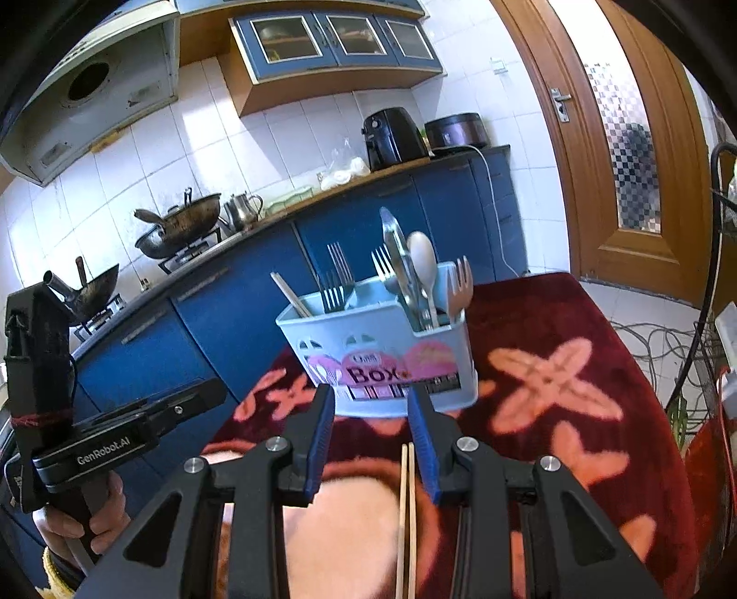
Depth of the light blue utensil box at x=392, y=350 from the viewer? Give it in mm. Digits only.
261
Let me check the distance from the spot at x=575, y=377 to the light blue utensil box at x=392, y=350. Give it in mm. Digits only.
205
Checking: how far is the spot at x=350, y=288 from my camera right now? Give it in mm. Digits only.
302
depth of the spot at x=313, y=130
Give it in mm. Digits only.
1125
